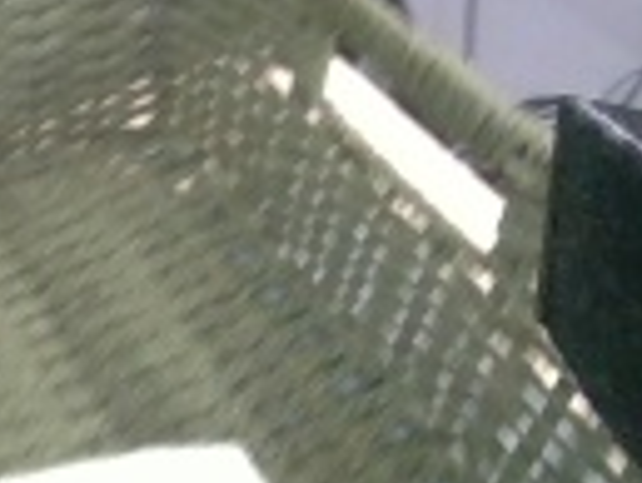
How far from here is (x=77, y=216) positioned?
0.383m

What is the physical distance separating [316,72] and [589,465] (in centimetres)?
13.2

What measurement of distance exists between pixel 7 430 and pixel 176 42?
0.155 m

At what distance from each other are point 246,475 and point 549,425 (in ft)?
0.258

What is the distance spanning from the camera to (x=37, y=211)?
38.1cm

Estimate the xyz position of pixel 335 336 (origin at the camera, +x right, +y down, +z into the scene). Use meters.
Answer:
(0.003, 0.030, 0.361)

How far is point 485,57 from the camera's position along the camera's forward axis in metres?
1.768

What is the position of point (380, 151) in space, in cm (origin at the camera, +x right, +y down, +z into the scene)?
(1.6, -2.7, 32.5)

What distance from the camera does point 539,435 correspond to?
0.978 ft

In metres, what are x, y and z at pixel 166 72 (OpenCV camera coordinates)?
(-0.059, -0.064, 0.403)

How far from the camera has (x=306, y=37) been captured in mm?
327

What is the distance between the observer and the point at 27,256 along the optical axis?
0.367 metres

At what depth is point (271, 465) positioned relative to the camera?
1.065 feet

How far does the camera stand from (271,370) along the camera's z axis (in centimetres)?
34.9

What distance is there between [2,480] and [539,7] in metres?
1.729

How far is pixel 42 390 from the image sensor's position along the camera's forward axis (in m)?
0.328

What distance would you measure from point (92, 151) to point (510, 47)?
4.823 feet
